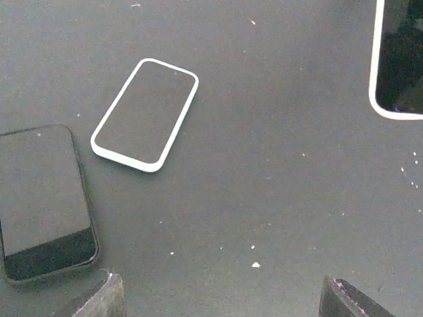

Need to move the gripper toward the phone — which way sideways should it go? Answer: left
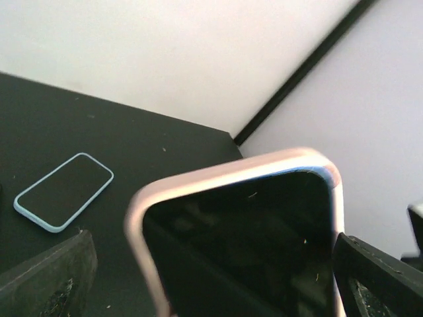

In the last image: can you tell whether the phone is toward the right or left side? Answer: left
